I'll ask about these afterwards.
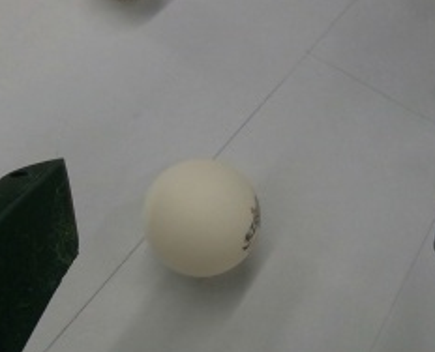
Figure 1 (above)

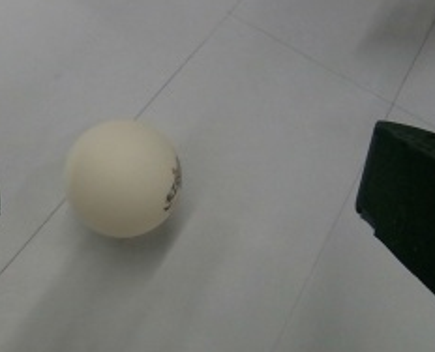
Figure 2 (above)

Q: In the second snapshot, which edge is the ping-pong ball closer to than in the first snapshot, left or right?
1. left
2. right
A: 1
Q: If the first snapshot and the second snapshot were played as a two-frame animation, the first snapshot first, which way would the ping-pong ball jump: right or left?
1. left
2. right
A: 1
